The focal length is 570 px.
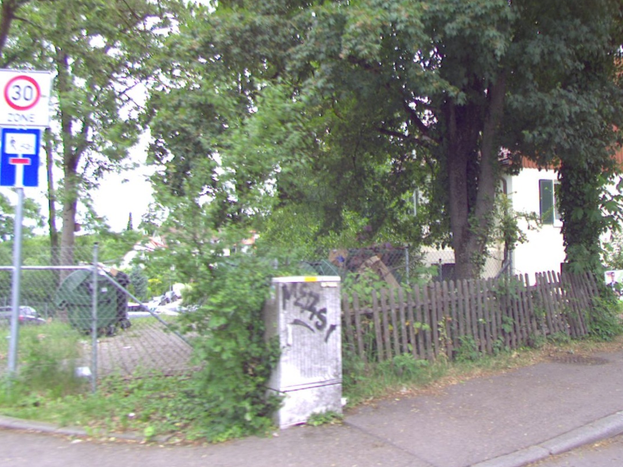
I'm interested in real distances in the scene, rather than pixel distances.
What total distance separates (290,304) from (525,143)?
14.1 feet

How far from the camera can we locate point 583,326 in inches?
305

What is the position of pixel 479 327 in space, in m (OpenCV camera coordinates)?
(2.08, 1.13, 7.00)

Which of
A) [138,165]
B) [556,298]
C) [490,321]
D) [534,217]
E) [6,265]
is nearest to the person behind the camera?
[138,165]

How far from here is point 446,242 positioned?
8419mm

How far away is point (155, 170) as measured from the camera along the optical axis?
446 centimetres

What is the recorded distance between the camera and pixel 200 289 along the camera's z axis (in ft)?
15.3

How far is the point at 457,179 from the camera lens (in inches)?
309

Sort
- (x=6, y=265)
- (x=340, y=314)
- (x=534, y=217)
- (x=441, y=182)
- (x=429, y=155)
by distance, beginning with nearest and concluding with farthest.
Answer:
(x=340, y=314) < (x=441, y=182) < (x=429, y=155) < (x=534, y=217) < (x=6, y=265)

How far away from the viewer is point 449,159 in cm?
800

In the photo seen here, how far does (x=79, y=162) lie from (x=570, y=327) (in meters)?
18.2

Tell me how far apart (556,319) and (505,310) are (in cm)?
109

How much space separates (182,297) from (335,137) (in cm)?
613

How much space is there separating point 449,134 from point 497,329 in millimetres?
2692

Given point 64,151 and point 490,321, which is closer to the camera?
point 490,321

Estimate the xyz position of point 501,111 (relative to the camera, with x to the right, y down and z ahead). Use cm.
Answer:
(248, -153, 741)

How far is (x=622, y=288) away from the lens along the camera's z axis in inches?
335

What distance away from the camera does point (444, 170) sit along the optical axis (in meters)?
8.27

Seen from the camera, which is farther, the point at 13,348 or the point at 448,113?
the point at 13,348

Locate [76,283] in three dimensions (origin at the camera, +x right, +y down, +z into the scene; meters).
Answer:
(-2.47, 0.50, 6.14)

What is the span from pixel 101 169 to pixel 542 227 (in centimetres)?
1528

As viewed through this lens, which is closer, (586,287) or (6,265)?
(586,287)

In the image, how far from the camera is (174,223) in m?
4.46
